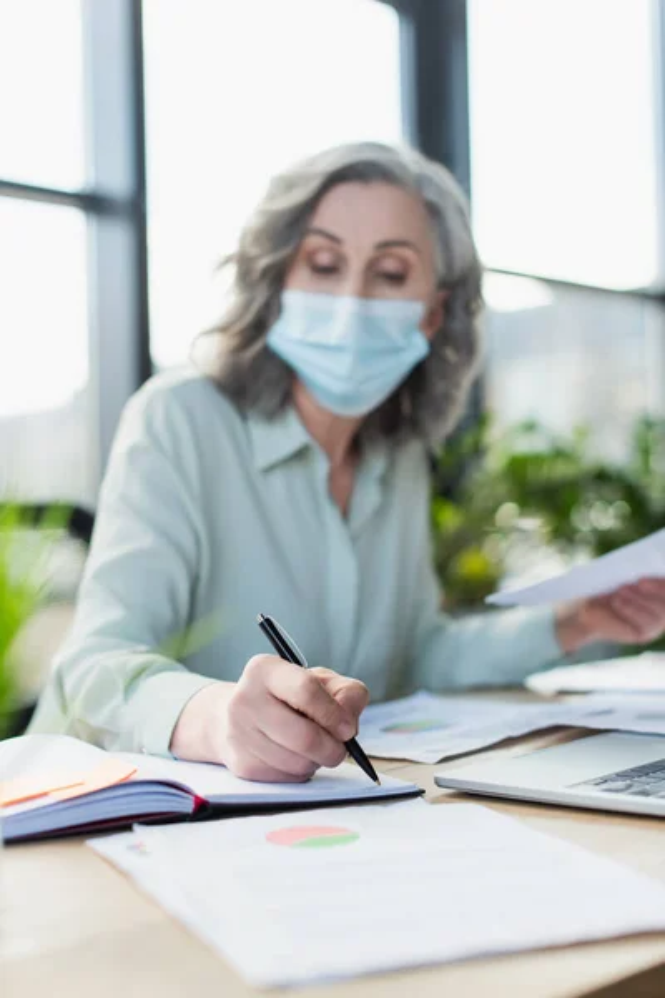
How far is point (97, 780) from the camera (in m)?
0.793
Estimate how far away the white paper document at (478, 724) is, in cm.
118.8
